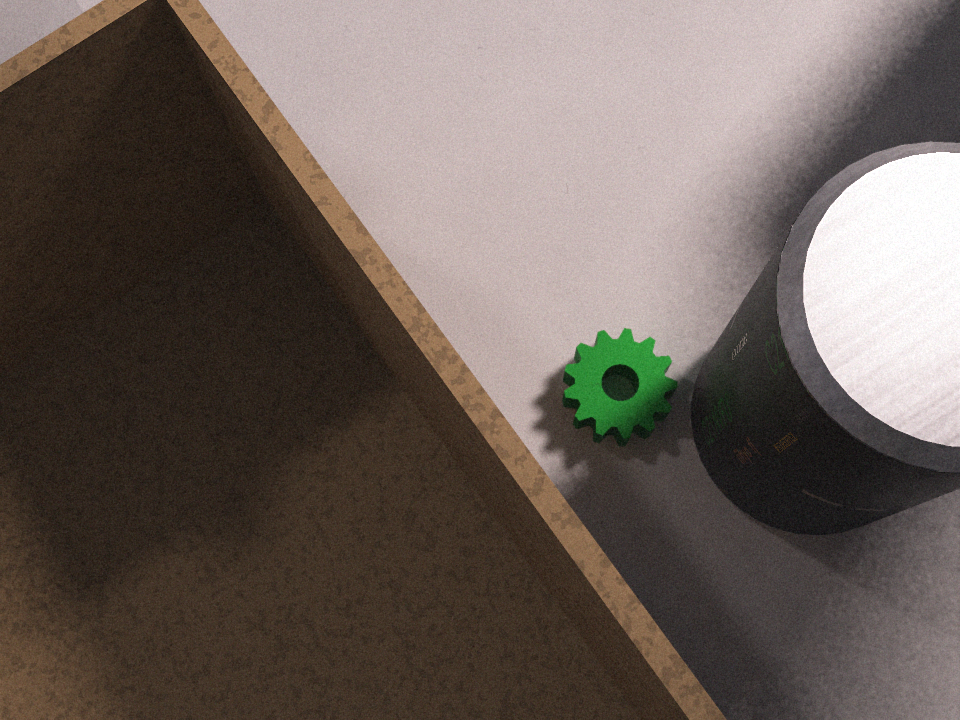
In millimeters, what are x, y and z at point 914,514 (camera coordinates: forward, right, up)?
(341, 121, -43)

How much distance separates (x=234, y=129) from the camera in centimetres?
30.7

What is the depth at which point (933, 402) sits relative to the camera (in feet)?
0.738

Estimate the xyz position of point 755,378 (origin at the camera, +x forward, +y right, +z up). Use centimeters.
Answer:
(26.0, 5.9, -0.4)

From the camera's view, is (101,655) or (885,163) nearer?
(885,163)

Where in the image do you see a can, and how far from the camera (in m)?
(845, 354), 0.227 m

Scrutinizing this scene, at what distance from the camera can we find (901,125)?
36.9 cm

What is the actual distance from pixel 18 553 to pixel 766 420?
210 millimetres

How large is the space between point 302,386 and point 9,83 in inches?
5.10

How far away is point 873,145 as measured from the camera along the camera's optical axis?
0.368 metres

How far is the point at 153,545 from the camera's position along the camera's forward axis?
1.117 ft

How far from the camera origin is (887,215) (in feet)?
0.767

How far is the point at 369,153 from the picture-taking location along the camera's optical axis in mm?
371

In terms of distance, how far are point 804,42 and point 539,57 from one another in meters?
0.082

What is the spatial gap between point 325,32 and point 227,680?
19.7 cm

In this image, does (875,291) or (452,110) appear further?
(452,110)

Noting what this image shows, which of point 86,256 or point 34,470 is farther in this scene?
point 34,470

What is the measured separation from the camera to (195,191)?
13.06 inches
